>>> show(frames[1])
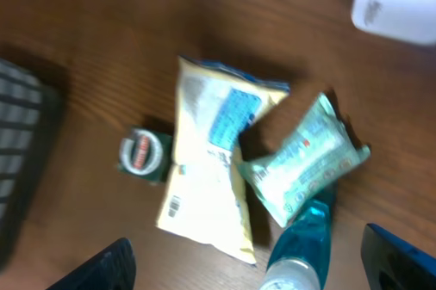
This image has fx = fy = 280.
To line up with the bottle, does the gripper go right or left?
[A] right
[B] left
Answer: A
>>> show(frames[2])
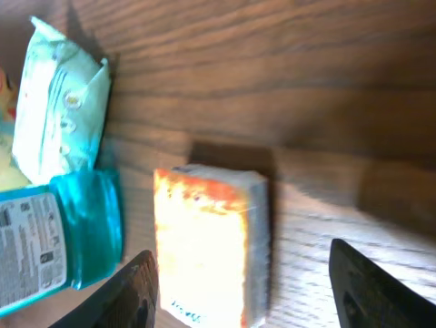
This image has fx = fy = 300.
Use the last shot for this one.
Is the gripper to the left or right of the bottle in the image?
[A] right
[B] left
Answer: A
